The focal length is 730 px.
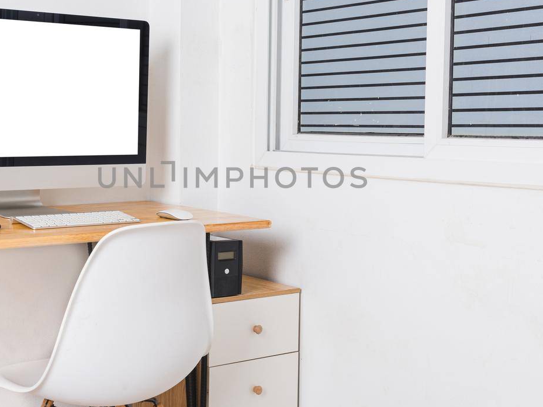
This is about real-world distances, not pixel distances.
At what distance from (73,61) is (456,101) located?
1002 millimetres

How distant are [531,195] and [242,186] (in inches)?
39.0

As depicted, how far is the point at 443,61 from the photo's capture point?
1814mm

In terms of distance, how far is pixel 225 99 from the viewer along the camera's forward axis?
95.1 inches

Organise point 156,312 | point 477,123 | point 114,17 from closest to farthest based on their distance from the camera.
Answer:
point 156,312 → point 477,123 → point 114,17

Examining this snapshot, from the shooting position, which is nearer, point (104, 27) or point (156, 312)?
point (156, 312)

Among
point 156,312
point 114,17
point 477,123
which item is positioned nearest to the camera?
point 156,312

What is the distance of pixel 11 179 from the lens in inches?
74.1

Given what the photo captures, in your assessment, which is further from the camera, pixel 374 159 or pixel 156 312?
pixel 374 159

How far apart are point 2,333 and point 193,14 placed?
1.16 meters

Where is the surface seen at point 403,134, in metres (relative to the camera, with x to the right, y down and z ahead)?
(0.35, -0.19, 2.00)

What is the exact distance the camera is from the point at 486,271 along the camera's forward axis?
5.59 feet

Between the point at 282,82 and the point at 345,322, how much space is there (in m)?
0.77

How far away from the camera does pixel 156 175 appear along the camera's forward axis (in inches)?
97.6

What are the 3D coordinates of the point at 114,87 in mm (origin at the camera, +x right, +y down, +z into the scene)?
(-439, -326, 2026)

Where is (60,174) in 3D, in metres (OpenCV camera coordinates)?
(-0.57, -0.08, 1.96)

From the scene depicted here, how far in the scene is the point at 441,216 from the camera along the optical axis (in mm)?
1789

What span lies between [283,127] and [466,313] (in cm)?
86

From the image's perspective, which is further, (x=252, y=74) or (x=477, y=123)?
(x=252, y=74)

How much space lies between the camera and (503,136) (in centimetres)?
175

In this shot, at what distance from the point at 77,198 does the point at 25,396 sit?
62 cm

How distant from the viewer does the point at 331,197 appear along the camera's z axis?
2.07 meters

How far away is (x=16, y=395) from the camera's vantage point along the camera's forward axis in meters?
2.17
